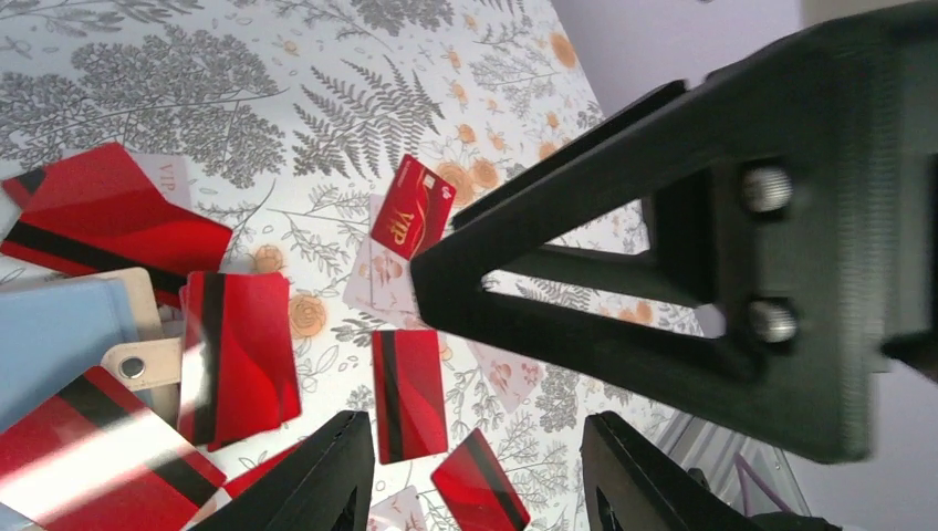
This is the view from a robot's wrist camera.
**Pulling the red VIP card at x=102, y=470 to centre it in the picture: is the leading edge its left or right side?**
right

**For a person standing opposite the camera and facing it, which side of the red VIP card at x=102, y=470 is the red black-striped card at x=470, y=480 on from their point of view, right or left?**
left

